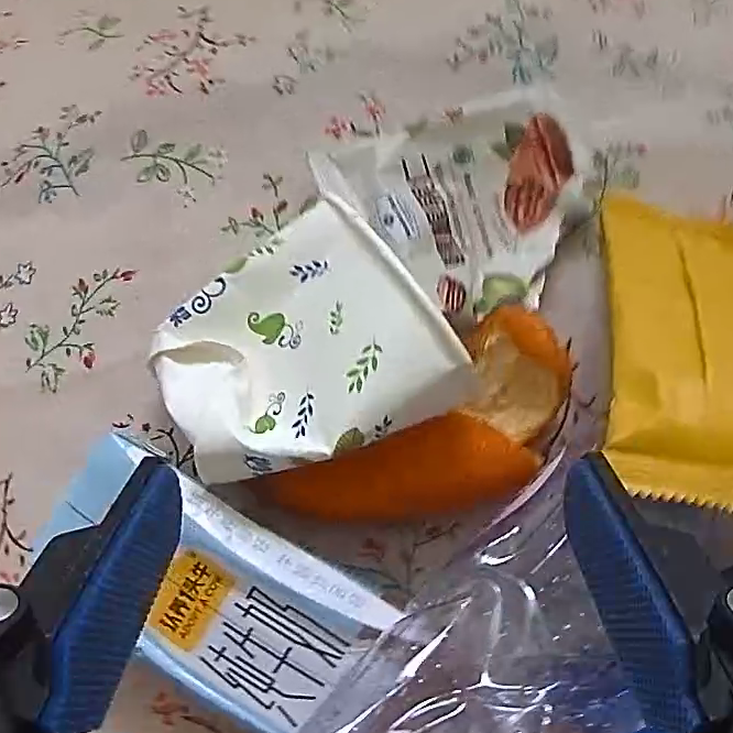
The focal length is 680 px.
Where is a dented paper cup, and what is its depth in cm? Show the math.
Pixel: (316, 347)
Opposite edges: (167, 408), (420, 288)
Apparent size = √((420 - 167)² + (408 - 288)²) = 280 px
Actual size ≈ 7.5 cm
Depth = focal length × actual size / apparent size = 680 × 7.5 / 280 = 18.2 cm
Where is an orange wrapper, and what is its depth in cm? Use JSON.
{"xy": [707, 422], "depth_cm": 16.0}
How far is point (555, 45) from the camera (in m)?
0.274
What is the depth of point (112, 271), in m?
0.240
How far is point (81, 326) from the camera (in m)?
0.231
